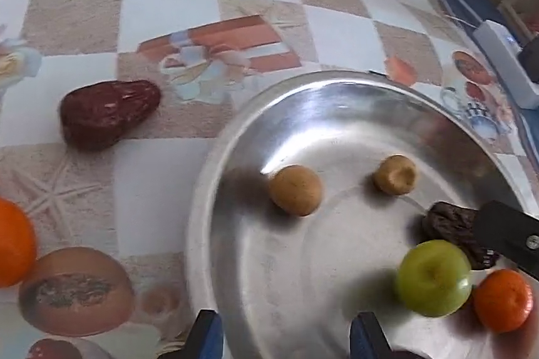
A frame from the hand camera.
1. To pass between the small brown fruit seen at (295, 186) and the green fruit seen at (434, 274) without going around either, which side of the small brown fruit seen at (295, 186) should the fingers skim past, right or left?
right
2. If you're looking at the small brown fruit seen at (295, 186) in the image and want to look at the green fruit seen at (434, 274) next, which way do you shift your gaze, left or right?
right
